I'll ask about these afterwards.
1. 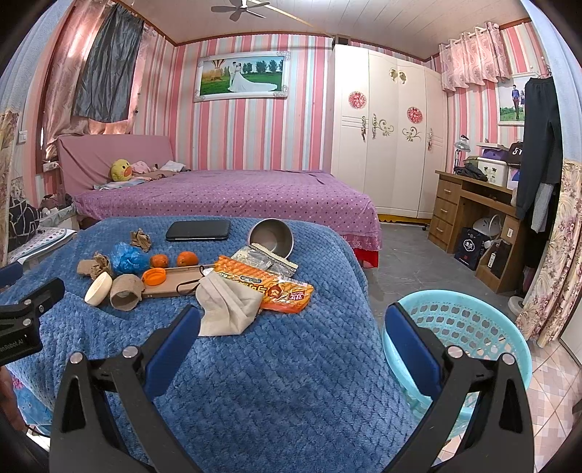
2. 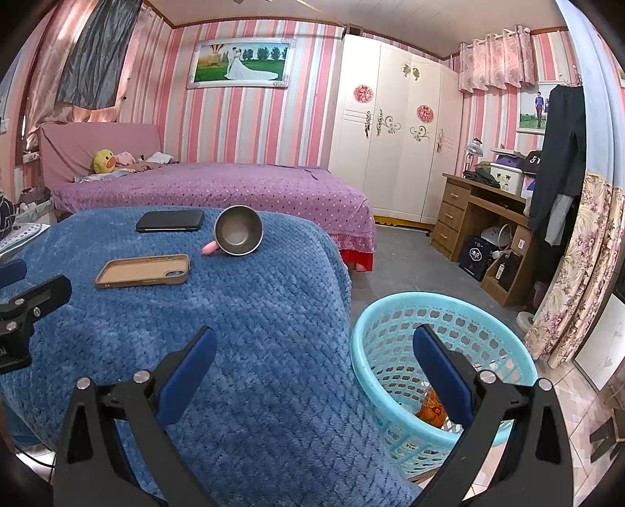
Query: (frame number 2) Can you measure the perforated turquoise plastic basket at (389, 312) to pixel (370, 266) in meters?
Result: 0.92 meters
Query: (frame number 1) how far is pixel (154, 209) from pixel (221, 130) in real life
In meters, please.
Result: 2.14 meters
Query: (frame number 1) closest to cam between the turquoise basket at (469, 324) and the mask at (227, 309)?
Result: the mask
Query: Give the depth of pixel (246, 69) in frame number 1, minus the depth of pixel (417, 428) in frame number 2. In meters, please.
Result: 2.28 meters
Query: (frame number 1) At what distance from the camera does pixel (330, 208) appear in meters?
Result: 1.11 meters
